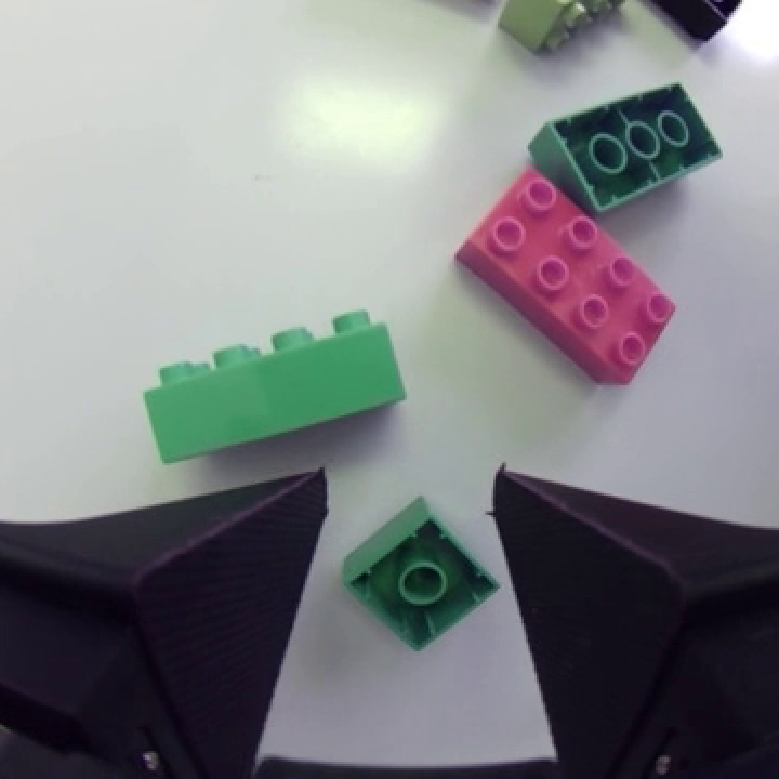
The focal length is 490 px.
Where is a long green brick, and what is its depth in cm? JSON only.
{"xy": [273, 390], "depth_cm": 11.2}
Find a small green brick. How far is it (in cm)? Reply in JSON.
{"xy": [418, 574], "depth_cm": 13.0}
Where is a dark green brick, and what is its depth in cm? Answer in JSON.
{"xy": [624, 148], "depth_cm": 13.5}
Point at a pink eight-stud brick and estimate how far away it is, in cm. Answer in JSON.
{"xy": [570, 275], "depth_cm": 13.2}
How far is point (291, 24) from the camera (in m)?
0.14
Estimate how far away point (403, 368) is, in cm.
14.6
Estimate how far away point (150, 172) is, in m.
0.14
